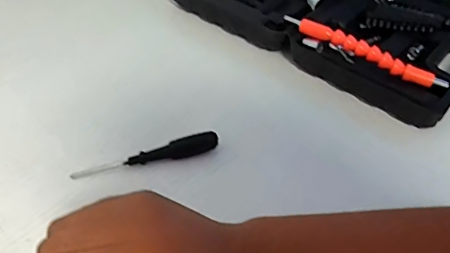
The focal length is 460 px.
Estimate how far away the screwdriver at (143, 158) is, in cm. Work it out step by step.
Edges: (71, 178), (218, 138)
True span parallel to the image plane ≈ 12.4 cm
Span in the image = √((218 - 71)² + (178 - 138)²) = 152 px
Depth = focal length · true span / span in the image = 460 · 12.4 / 152 = 37.5 cm
